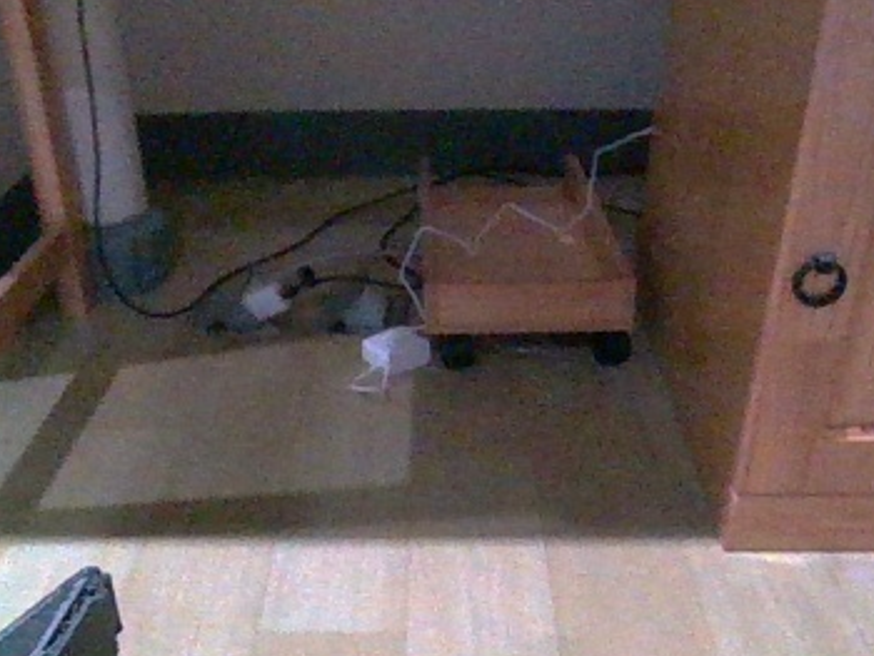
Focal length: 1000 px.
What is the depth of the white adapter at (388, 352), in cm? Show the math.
True size ~ 7.9 cm
Endpoints: (366, 360), (426, 341)
Size in pixels = sqrt((426 - 366)**2 + (360 - 341)**2) = 63 px
Distance = focal length * true size / size in pixels = 1000 * 7.9 / 63 = 125.4 cm
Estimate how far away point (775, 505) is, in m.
0.903
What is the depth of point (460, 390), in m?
1.187
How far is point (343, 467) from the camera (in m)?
1.054
